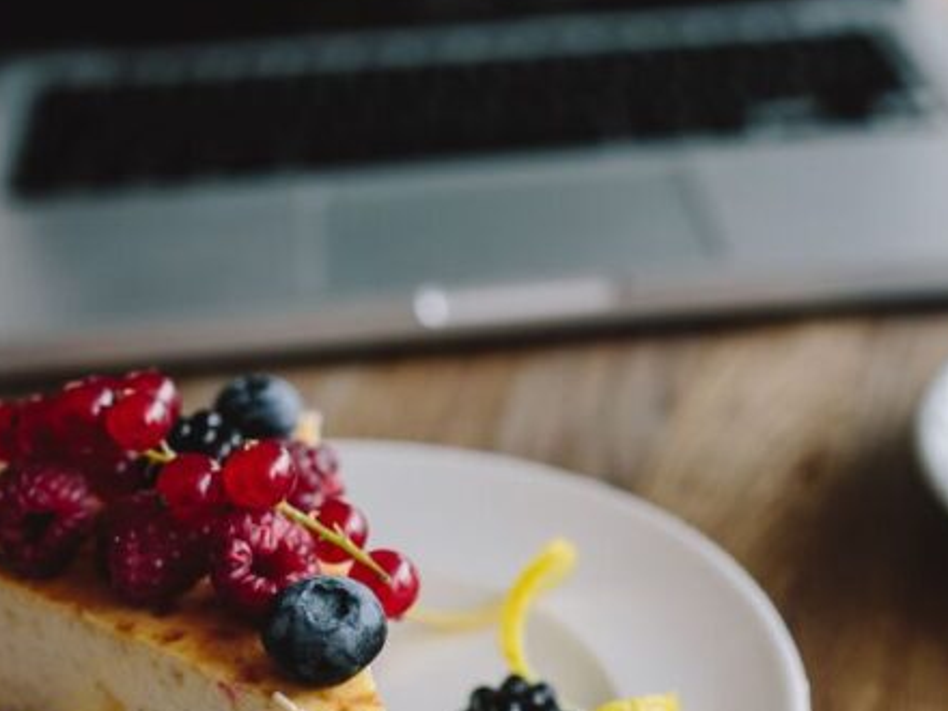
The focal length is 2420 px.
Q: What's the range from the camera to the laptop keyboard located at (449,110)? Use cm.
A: 68.7 centimeters
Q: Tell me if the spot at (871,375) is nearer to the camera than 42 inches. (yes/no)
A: Yes
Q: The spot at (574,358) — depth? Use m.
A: 0.610 meters
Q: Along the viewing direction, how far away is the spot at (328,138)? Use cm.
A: 67.1 centimeters
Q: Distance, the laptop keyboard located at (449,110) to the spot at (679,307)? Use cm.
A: 11.7 centimeters
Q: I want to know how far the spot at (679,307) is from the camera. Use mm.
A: 616 millimeters
